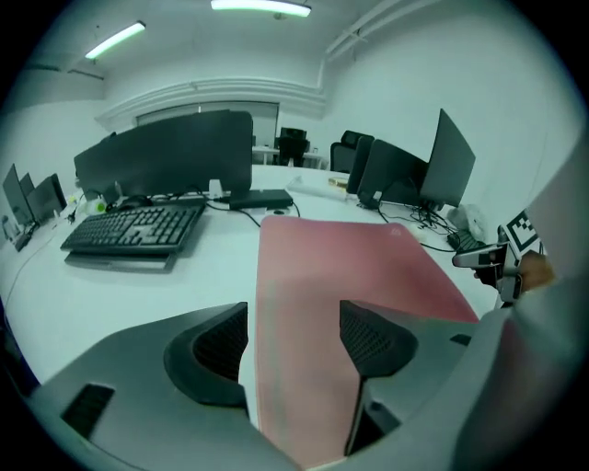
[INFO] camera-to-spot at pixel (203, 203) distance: 27.1 cm
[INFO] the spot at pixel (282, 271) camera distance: 21.8 cm
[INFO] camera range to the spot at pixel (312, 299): 18.7 cm
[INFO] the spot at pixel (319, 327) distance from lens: 15.7 cm
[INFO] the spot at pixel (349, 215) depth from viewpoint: 42.2 cm
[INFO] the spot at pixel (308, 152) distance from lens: 297.1 cm
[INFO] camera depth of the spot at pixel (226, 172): 37.0 cm
